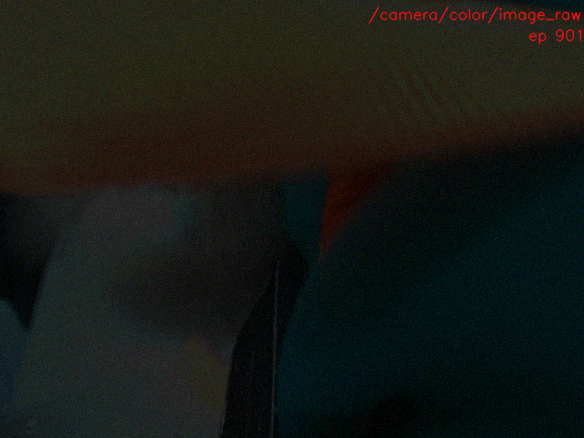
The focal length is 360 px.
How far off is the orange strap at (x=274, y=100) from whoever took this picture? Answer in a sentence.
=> Looking through the camera, the orange strap at (x=274, y=100) is about 0.04 meters away.
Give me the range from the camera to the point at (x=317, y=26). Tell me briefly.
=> The point at (x=317, y=26) is at a depth of 0.05 meters.
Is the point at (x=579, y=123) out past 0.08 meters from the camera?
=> no
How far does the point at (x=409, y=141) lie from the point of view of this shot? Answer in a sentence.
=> The estimated depth of the point at (x=409, y=141) from the camera is 0.04 meters.
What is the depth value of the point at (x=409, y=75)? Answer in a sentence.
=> The point at (x=409, y=75) has a depth from the camera of 0.05 meters.
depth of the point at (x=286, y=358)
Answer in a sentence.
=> From the viewpoint of this photo, the point at (x=286, y=358) is 0.06 meters away.
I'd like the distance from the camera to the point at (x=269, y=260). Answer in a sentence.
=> From the look of it, the point at (x=269, y=260) is 0.09 meters from the camera.
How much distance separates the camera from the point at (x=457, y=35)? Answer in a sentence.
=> In this image, the depth of the point at (x=457, y=35) is roughly 0.05 meters.
